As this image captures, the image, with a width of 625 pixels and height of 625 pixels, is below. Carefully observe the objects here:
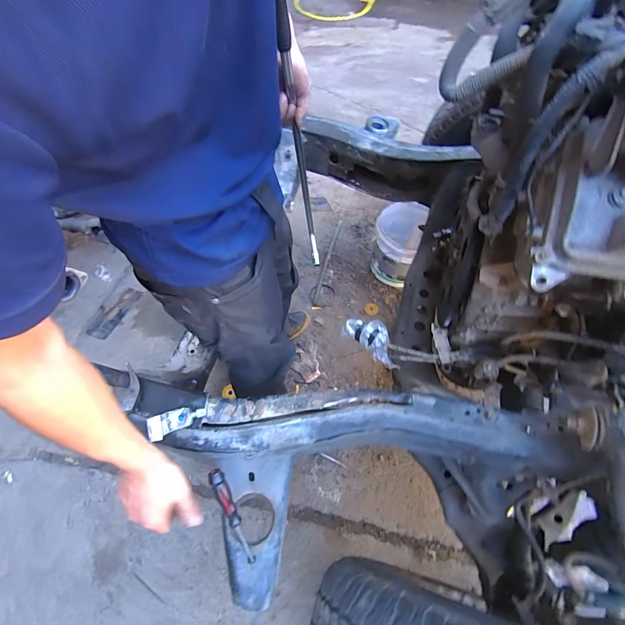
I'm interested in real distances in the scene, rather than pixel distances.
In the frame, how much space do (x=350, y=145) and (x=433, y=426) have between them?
0.931 m

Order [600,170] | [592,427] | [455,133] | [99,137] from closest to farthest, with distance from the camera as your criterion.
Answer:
[99,137] → [600,170] → [592,427] → [455,133]

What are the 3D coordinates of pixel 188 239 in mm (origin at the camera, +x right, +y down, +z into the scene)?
(-150, -88, 409)

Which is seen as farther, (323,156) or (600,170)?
(323,156)

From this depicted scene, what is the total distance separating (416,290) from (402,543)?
0.781 m

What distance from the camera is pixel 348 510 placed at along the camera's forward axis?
1.065 meters

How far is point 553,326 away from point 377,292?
84.4cm

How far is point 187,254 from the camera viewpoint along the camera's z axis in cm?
41.6

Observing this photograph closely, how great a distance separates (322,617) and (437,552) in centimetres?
61.1

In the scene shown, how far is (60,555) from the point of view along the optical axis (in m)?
0.992

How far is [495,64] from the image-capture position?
0.438m

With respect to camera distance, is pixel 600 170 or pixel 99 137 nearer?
pixel 99 137

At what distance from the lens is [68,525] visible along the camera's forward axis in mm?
1027

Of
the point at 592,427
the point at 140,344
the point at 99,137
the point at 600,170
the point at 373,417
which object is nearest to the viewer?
the point at 99,137

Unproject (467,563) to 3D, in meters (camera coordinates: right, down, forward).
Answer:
(0.464, 0.755, 1.014)

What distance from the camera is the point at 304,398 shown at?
675mm

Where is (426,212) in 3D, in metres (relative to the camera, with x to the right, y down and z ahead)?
(0.475, -0.419, 1.408)

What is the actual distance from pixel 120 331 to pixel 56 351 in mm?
1201

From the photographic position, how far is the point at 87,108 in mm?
189

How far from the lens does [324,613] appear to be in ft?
1.890

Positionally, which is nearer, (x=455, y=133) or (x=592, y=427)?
(x=592, y=427)

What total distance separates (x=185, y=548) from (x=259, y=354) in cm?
75.9

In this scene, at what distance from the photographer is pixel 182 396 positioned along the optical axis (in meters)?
0.684
